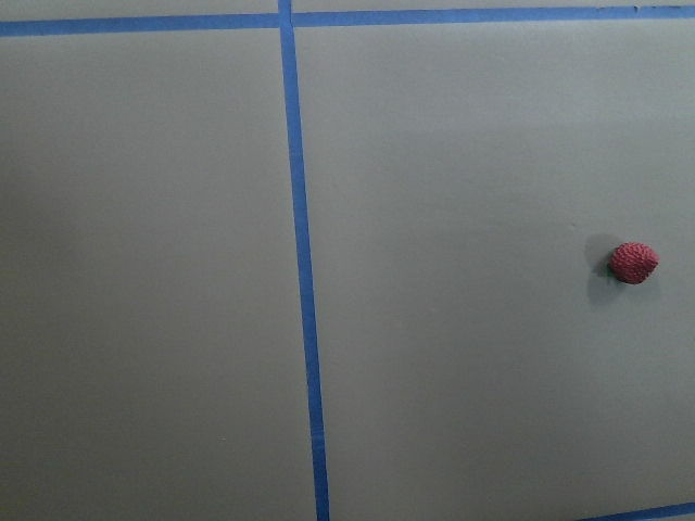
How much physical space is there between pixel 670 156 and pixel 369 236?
242 mm

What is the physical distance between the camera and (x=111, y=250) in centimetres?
34.3

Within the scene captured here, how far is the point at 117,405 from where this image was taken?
348 mm

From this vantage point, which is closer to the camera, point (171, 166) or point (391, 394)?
point (171, 166)

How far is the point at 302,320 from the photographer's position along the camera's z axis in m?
0.36

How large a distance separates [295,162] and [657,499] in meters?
0.39

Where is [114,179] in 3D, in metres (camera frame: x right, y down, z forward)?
(-0.158, -0.057, 0.341)

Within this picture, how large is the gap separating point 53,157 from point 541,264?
1.152 feet

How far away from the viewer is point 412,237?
0.37 metres

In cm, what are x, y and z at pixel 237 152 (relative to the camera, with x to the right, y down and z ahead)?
(-7.7, -7.7, 34.9)

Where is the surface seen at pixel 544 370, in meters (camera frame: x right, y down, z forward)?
(0.149, 0.082, 0.384)

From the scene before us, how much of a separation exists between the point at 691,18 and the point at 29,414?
56.1 centimetres

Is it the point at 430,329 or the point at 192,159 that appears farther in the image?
the point at 430,329

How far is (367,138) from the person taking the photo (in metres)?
0.36

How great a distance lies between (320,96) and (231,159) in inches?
3.00

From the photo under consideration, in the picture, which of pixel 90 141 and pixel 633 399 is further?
pixel 633 399

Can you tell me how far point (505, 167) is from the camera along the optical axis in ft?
1.22

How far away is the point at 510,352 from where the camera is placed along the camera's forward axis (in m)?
0.38

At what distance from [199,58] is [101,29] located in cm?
6.5

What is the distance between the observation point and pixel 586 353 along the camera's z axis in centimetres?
38.8

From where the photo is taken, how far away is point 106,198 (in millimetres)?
341
